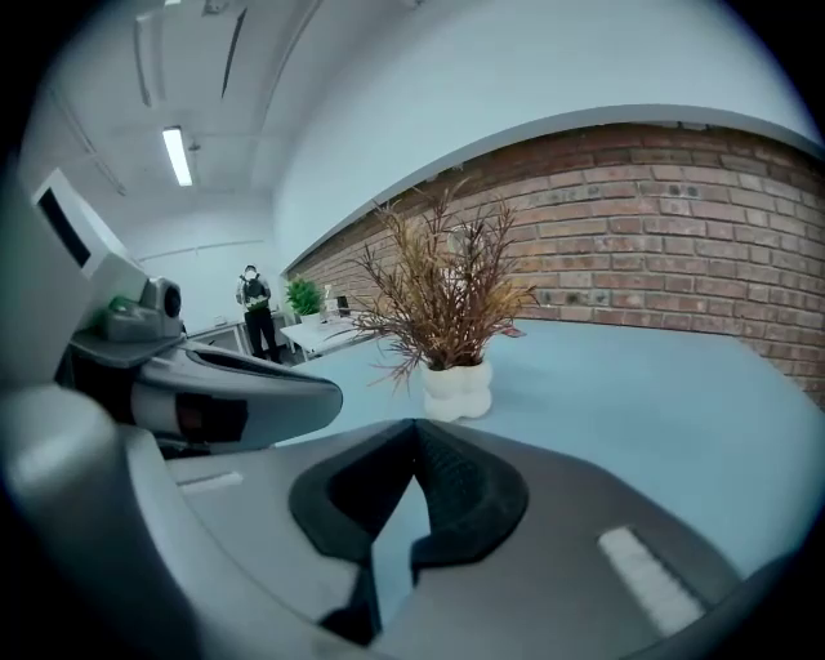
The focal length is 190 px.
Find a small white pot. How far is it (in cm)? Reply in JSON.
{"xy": [456, 392], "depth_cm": 22.3}
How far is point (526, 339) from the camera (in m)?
0.479
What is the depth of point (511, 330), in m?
0.547
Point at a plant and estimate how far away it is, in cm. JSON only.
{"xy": [302, 291], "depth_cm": 85.9}
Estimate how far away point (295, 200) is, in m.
1.729
